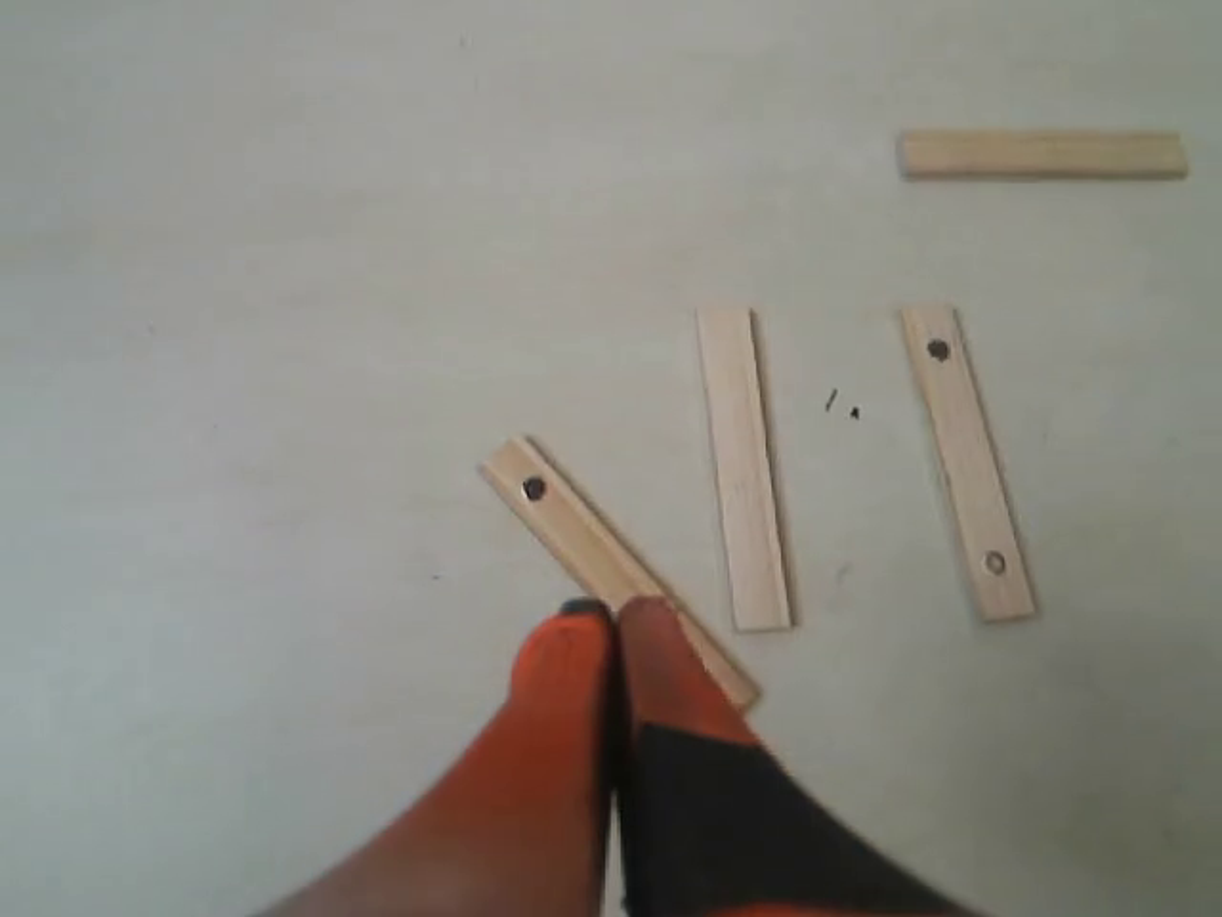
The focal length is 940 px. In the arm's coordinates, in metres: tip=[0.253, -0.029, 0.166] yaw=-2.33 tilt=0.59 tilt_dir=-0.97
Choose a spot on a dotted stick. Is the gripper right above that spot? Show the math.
Dotted stick: at (969, 461)
Spot straight below the gripper: (534, 641)
Gap right in the image ~ 0.145 m
Gap up in the image ~ 0.059 m
Image right, in the arm's axes = (cos(yaw), sin(yaw)) = (cos(-2.33), sin(-2.33)) = (-0.688, -0.725)
Image up, in the arm's axes = (-sin(yaw), cos(yaw)) = (0.725, -0.688)
Move = gap right * image right + gap up * image up = 0.145 * (-0.688, -0.725) + 0.059 * (0.725, -0.688) = (-0.057, -0.146) m
Goal = tip + move = (0.253, -0.029) + (-0.057, -0.146) = (0.196, -0.175) m
Distance to move = sqrt((-0.057)**2 + (-0.146)**2) = 0.157 m
Lined up (within 0.02 m)? 0.157 >= 0.02, so no
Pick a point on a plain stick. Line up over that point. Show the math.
Plain stick: at (743, 469)
Spot straight below the gripper: (534, 641)
Gap right in the image ~ 0.067 m
Gap up in the image ~ 0.056 m
Image right, in the arm's axes = (cos(yaw), sin(yaw)) = (cos(-2.33), sin(-2.33)) = (-0.688, -0.725)
Image up, in the arm's axes = (-sin(yaw), cos(yaw)) = (0.725, -0.688)
Move = gap right * image right + gap up * image up = 0.067 * (-0.688, -0.725) + 0.056 * (0.725, -0.688) = (-0.005, -0.087) m
Goal = tip + move = (0.253, -0.029) + (-0.005, -0.087) = (0.248, -0.116) m
Distance to move = sqrt((-0.005)**2 + (-0.087)**2) = 0.087 m
Already lined up (within 0.02 m)? 0.087 >= 0.02, so no
